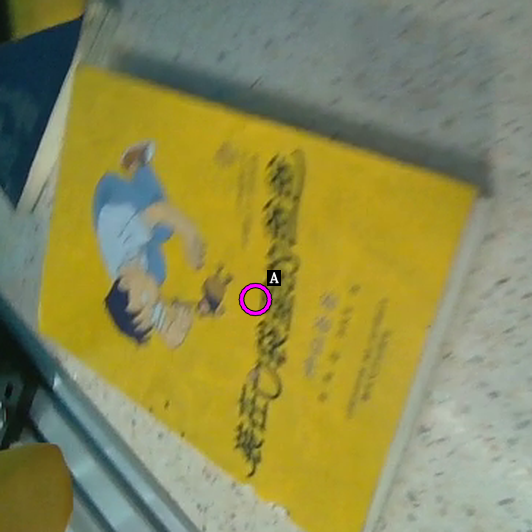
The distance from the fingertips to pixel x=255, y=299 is 14.1 centimetres.
